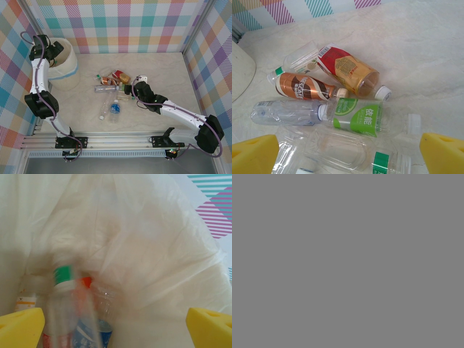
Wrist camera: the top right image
### Which is nearer to the fingertips of the gripper, the red-and-gold bottle at (348, 70) or the green-labelled bottle at (358, 116)?
The green-labelled bottle.

### How big is the sideways gap from the hand to the brown coffee bottle at (304, 87), and which way?
Left by 9.1 centimeters.

### How far forward is the brown coffee bottle at (304, 87), measured from the fingertips along where the gripper points?
20.3 centimeters.

